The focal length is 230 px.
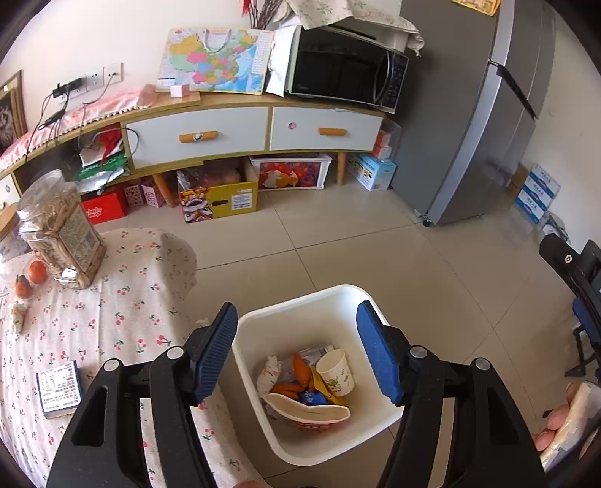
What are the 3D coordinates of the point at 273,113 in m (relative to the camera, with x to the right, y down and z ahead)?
(-0.090, -0.436, 0.695)

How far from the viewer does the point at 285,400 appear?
348mm

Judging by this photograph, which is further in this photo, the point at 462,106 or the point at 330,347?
the point at 462,106

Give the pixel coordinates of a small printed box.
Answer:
[59, 388]

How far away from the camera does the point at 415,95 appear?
0.811 m

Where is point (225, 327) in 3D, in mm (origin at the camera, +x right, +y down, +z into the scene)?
(-32, 36, 93)

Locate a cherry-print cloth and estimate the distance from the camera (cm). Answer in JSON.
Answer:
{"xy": [123, 320], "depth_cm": 21.3}

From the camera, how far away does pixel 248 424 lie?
1.324 feet

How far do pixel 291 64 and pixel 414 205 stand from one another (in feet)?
2.685

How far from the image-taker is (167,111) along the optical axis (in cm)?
54.1

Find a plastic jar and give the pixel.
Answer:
(62, 233)

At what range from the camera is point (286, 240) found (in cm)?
79.6

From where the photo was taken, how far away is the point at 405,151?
0.980 m

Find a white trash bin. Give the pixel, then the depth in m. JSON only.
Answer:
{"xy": [302, 305], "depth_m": 0.343}

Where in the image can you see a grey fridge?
(481, 111)

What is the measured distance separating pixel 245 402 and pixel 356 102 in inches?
41.23

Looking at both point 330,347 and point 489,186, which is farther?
point 489,186

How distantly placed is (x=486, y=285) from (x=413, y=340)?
53.7 cm

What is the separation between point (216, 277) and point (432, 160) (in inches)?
37.78

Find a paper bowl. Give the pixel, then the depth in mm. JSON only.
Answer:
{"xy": [306, 413], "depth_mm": 329}

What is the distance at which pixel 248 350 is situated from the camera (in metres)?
0.345

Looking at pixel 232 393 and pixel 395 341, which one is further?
pixel 232 393

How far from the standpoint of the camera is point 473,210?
3.362 feet
